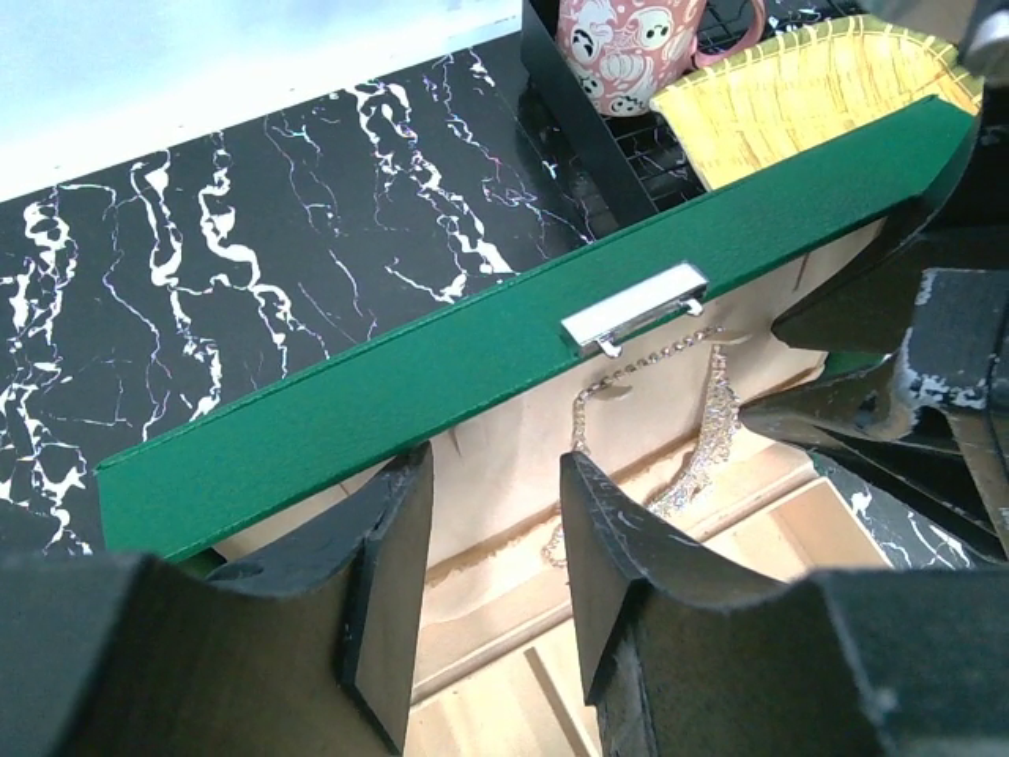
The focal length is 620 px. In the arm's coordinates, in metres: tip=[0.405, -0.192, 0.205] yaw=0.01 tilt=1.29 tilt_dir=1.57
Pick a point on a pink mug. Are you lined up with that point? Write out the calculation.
Pink mug: at (625, 48)
Spot straight below the gripper: (496, 519)
Error right in the picture ≈ 0.073 m
Error up in the picture ≈ 0.286 m
Picture right, in the arm's axes = (cos(yaw), sin(yaw)) = (cos(0.01), sin(0.01)) = (1.000, 0.010)
Picture up, in the arm's axes = (-sin(yaw), cos(yaw)) = (-0.010, 1.000)
Move = error right × picture right + error up × picture up = 0.073 × (1.000, 0.010) + 0.286 × (-0.010, 1.000) = (0.070, 0.287) m
Target = tip + move = (0.405, -0.192) + (0.070, 0.287) = (0.475, 0.095) m
Distance to move = √(0.070² + 0.287²) = 0.295 m
Lined up (within 0.02 m)? 0.295 ≥ 0.02, so no
